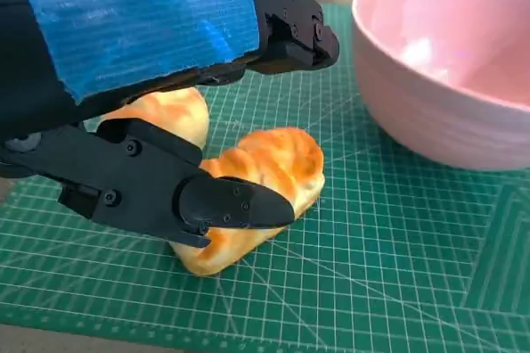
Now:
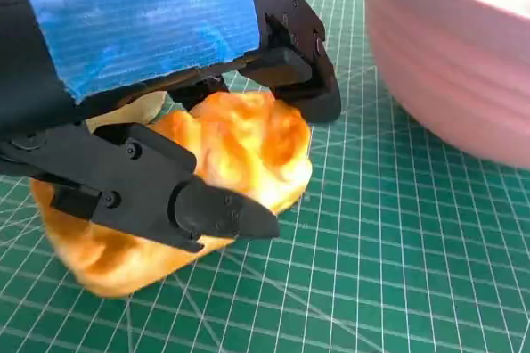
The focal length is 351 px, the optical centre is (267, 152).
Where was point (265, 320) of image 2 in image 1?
[309, 283]
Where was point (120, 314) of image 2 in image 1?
[215, 287]
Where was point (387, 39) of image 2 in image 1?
[371, 88]
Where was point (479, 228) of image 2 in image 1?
[442, 212]
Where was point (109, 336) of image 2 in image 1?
[211, 301]
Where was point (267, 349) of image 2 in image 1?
[313, 300]
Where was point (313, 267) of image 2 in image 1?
[334, 248]
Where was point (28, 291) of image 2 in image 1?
[150, 279]
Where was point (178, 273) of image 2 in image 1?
[245, 258]
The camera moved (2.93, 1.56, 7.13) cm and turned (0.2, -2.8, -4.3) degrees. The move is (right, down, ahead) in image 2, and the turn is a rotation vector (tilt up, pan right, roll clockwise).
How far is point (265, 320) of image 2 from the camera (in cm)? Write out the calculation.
In image 1: (309, 283)
Lens distortion: small
Without the rotation = (309, 283) rotated by (-0.2, 2.8, 4.3) degrees = (316, 289)
Shift in x = 316 - 265 = 51 px
Pixels from centre = 316 - 267 = 49 px
Depth = (focal length × move right - pixels from centre × move ahead) / shift = (351 × 2.93 - 49 × 7.13) / 51 = (1028.43 - 349.37) / 51 = 679.06 / 51 = 13.3 cm
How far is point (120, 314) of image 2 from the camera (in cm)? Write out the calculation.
In image 1: (215, 287)
Lens distortion: small
Without the rotation = (215, 287) rotated by (-0.2, 2.8, 4.3) degrees = (222, 284)
Shift in x = 222 - 120 = 102 px
Pixels from centre = 222 - 267 = -45 px
Depth = (focal length × move right - pixels from centre × move ahead) / shift = (351 × 2.93 - (-45) × 7.13) / 102 = (1028.43 - (-320.85)) / 102 = 1349.28 / 102 = 13.2 cm
